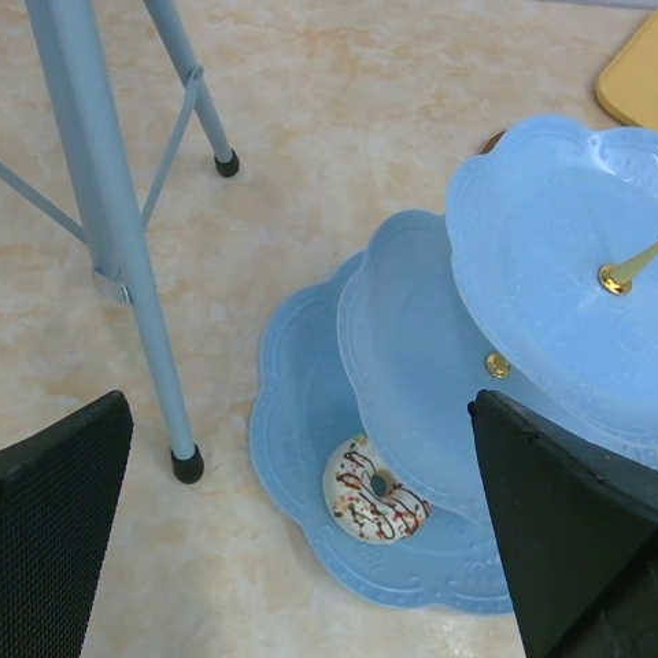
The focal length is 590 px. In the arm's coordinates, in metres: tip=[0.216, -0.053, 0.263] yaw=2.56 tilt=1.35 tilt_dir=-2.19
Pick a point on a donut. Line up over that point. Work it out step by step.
Donut: pixel (379, 510)
Going straight down, the gripper lands at: (235, 542)
Error right in the image ≈ 0.084 m
Error up in the image ≈ 0.016 m
Image right, in the arm's axes = (cos(yaw), sin(yaw)) = (cos(2.56), sin(2.56)) = (-0.836, 0.549)
Image up, in the arm's axes = (-sin(yaw), cos(yaw)) = (-0.549, -0.836)
Move = error right × image right + error up × image up = 0.084 × (-0.836, 0.549) + 0.016 × (-0.549, -0.836) = (-0.079, 0.033) m
Goal = tip + move = (0.216, -0.053) + (-0.079, 0.033) = (0.137, -0.020) m
Length of the move = √((-0.079)² + 0.033²) = 0.086 m
Already lined up (within 0.02 m)? 0.086 ≥ 0.02, so no
